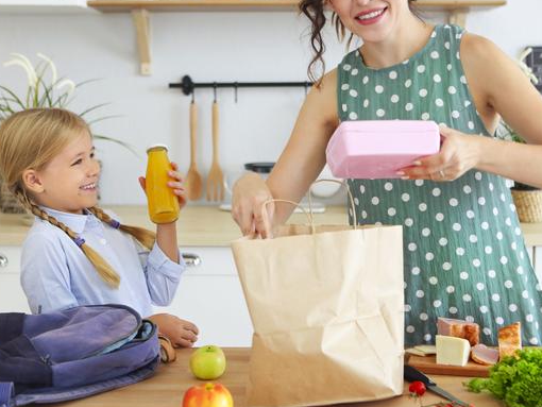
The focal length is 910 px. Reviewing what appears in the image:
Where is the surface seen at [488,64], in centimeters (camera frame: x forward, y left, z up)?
(167, -40, 26)

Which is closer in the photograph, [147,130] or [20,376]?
[20,376]

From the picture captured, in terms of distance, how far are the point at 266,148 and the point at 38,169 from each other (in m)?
1.49

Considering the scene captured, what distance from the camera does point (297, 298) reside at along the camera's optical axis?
1.29m

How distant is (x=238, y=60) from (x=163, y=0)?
0.41 meters

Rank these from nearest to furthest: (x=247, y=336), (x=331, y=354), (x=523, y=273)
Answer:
(x=331, y=354)
(x=523, y=273)
(x=247, y=336)

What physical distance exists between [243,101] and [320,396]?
6.80 feet

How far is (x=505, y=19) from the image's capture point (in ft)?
10.6

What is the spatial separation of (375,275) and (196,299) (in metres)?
1.52

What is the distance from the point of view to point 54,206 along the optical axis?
74.7 inches

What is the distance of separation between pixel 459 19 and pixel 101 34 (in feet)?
4.15

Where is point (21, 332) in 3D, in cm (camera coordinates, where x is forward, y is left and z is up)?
(146, 40, -21)

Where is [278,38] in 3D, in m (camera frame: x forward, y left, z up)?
(3.24, -0.03, 0.59)

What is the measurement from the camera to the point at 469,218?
173cm

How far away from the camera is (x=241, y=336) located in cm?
281

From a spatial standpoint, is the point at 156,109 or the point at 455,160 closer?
the point at 455,160

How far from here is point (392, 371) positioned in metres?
1.33

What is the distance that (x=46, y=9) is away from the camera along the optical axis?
3033mm

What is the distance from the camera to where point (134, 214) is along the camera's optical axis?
10.1 feet

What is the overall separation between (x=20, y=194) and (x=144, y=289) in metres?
0.33

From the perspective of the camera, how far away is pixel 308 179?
1.84 m

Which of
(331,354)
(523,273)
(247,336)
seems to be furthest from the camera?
(247,336)

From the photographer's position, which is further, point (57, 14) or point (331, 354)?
point (57, 14)
